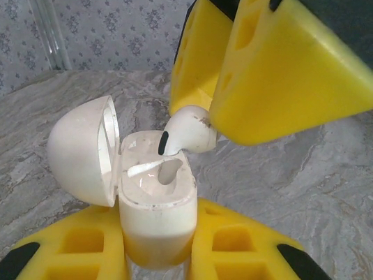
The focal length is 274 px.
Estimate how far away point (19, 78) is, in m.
0.684
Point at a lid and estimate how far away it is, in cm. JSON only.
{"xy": [81, 152], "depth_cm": 5.9}
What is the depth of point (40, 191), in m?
0.339
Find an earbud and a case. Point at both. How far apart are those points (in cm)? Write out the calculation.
Earbud: pixel (187, 137), depth: about 7.3 cm
Case: pixel (158, 204), depth: about 5.8 cm
Offset in the image plane: about 1.5 cm
Depth offset = 7.3 - 5.8 = 1.5 cm
Distance = sqrt(offset in the image plane^2 + depth offset^2) = sqrt(1.5^2 + 1.5^2) = 2.1 cm
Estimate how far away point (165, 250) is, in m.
0.062
